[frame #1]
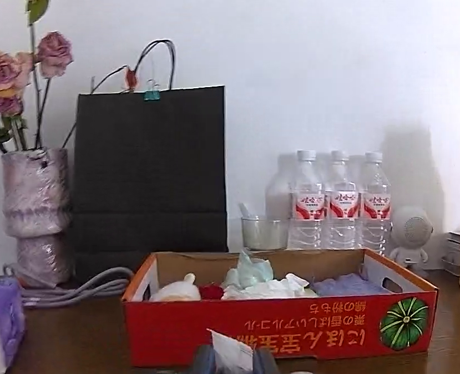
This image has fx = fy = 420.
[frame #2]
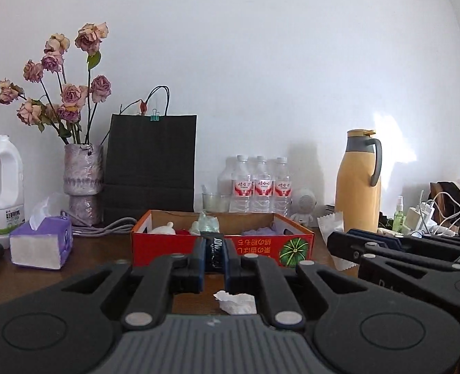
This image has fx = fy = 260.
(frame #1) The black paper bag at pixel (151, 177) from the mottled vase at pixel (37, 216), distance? The distance is about 20 centimetres.
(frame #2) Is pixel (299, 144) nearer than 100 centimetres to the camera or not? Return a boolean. True
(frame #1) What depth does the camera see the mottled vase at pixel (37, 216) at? About 64 centimetres from the camera.
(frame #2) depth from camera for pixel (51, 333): Close to 4 centimetres.
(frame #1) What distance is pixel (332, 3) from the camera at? It's about 74 centimetres away.
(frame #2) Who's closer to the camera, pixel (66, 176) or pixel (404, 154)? That would be pixel (66, 176).
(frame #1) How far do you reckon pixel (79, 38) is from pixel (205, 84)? That's roughly 27 centimetres.
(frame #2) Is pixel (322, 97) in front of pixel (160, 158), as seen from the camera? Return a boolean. False
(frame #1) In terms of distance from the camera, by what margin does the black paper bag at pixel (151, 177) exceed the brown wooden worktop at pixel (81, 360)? It's 26 centimetres farther away.
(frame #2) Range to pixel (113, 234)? 59 centimetres from the camera.
